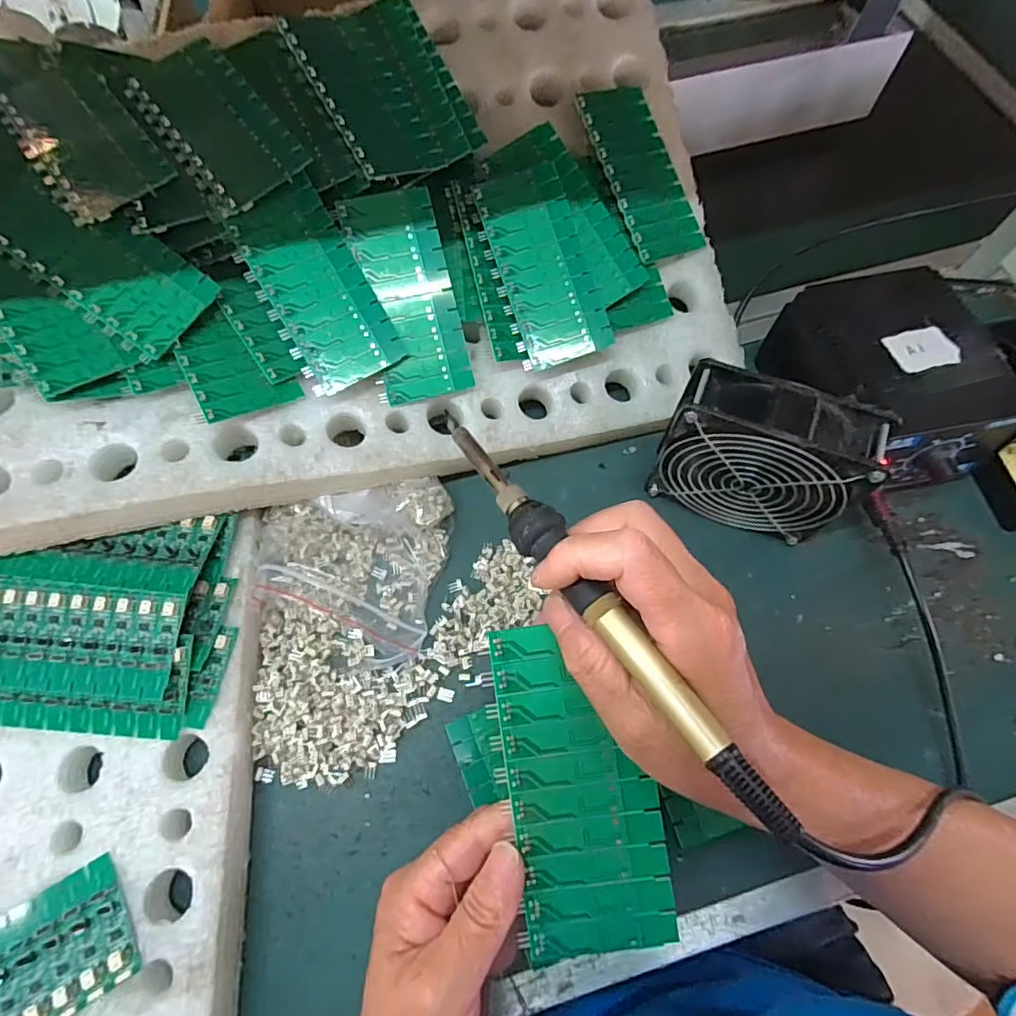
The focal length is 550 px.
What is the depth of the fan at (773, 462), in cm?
36.5
